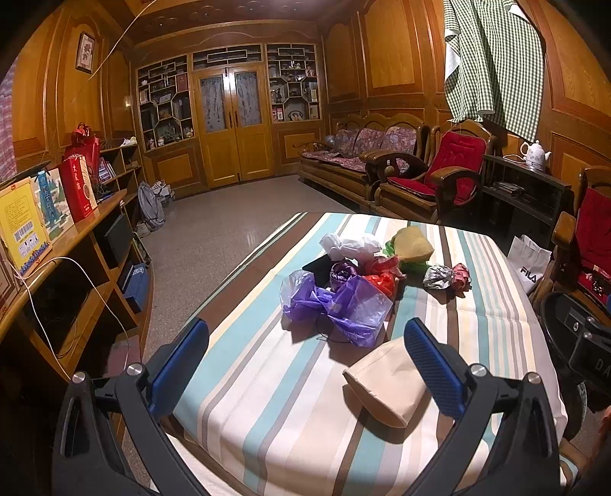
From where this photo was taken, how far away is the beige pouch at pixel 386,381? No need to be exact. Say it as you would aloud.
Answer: Twenty centimetres
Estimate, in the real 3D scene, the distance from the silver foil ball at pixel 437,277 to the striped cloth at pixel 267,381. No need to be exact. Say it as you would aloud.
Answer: Thirty centimetres
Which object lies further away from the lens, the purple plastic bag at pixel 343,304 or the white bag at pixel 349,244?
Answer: The white bag
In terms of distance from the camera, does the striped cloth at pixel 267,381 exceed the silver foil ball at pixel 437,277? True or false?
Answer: False
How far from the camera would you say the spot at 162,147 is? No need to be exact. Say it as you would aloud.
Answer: Three hundred twelve centimetres
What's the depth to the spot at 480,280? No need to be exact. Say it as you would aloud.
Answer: Thirty-six centimetres
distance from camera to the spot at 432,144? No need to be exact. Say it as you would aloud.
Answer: One hundred eighty-three centimetres
